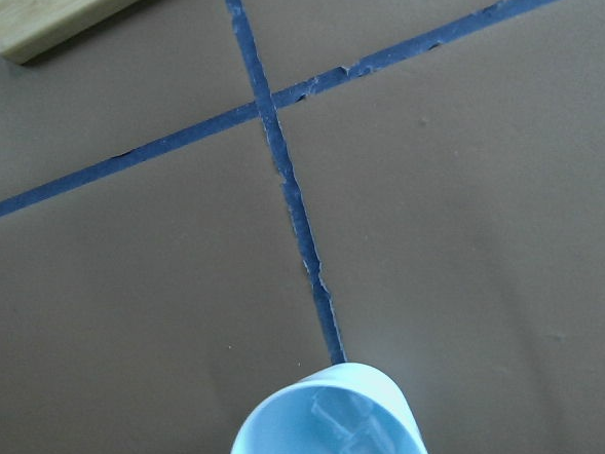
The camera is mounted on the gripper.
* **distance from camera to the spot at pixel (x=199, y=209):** 11 in
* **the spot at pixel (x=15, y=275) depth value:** 12 in
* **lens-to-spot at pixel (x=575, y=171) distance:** 9 in
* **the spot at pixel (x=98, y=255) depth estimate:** 12 in
